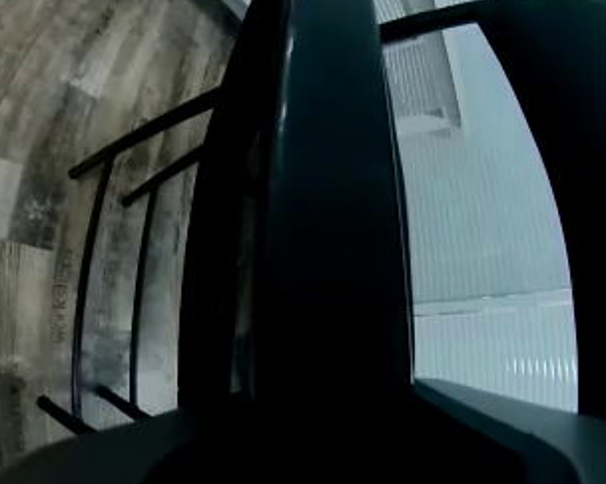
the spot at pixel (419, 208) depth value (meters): 0.975
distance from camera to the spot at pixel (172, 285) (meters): 0.744
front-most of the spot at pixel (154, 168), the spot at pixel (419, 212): spot at pixel (154, 168)
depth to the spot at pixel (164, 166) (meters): 0.766
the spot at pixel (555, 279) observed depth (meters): 0.691
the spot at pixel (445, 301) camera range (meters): 0.864
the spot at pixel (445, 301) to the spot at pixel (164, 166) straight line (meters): 0.904
